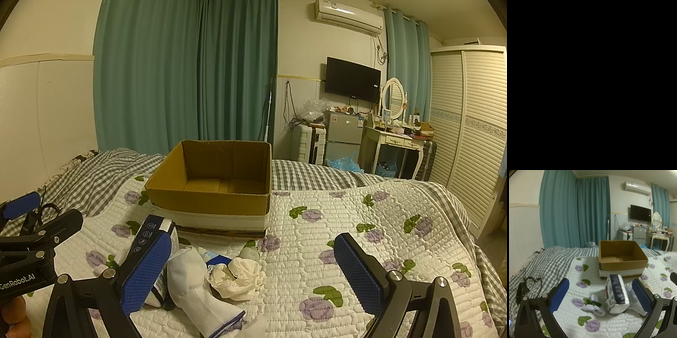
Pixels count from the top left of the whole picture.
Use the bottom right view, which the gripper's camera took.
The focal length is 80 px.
**Question:** So how far away from us is the tissue pack at pixel x=617, y=294 in this picture, in centimetres? Number only.
**Answer:** 18.8

**Question:** Between the surface at x=568, y=233 and the empty cardboard box at pixel x=622, y=265, what's closest to the camera?
**Answer:** empty cardboard box at pixel x=622, y=265

**Question:** Am I right that the surface at x=595, y=264 is closer to the camera than the surface at x=654, y=217, or not? Yes or no?
**Answer:** yes

**Question:** The surface at x=575, y=236 is it farther from camera than the surface at x=617, y=296? Yes or no?
**Answer:** yes

**Question:** How far is the surface at x=587, y=209 from me, looking through this camera, in centimetres? Number only.
**Answer:** 201.9

**Question:** What's the 3D distance the surface at x=568, y=233 to the empty cardboard box at pixel x=622, y=265, in centimetres? Number only.
**Answer:** 147.3

